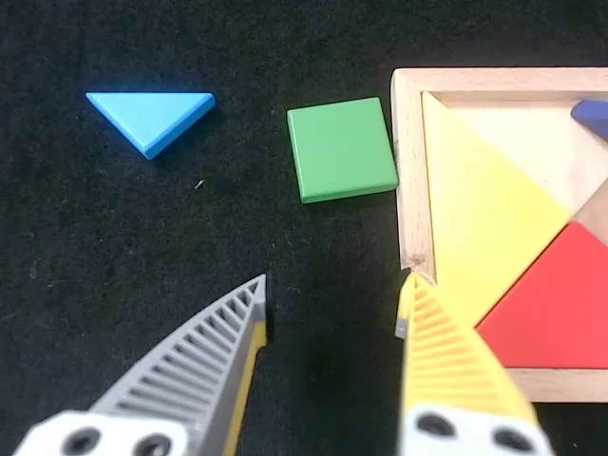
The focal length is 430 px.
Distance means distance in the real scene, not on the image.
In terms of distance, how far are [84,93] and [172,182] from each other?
5.2cm

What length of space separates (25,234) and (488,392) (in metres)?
0.155

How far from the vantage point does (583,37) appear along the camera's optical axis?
0.579ft

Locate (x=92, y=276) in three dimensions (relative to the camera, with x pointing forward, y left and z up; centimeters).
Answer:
(15.3, 7.1, -1.9)

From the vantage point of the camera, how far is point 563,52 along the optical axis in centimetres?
17.5

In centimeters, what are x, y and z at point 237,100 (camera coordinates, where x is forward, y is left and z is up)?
(16.9, 2.2, 4.8)

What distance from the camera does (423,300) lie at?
0.119m

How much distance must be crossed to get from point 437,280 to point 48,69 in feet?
0.554

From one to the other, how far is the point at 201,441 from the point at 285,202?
0.324 feet

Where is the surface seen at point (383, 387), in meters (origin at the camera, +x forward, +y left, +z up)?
(0.144, -0.030, -0.055)

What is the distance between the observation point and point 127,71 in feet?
0.565

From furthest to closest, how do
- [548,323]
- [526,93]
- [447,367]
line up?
[526,93]
[548,323]
[447,367]

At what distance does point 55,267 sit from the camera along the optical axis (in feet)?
0.504

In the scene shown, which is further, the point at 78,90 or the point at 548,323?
the point at 78,90

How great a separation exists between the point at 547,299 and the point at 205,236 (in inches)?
4.73

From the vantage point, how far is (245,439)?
0.140m

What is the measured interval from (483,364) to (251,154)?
0.352ft

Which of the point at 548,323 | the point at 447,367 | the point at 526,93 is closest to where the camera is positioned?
the point at 447,367

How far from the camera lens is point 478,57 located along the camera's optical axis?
17.4cm

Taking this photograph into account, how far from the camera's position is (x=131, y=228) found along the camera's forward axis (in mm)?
157

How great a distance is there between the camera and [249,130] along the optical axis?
16.6 centimetres

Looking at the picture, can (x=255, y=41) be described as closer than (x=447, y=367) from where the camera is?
No

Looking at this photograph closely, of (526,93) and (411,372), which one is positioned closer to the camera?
(411,372)
